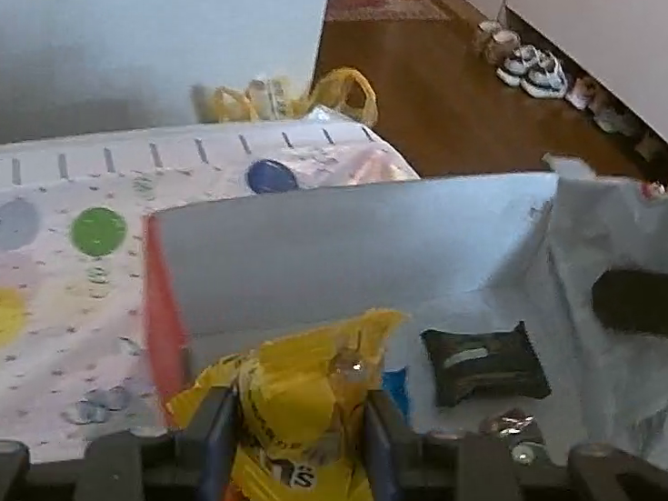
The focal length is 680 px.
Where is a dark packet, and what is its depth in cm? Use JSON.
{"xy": [486, 364], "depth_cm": 40.0}
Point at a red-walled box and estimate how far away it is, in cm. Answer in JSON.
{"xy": [165, 300], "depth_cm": 30.6}
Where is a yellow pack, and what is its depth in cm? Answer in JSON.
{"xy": [309, 427], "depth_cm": 13.5}
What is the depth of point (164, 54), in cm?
121.6
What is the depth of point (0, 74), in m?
1.096
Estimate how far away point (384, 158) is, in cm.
57.7
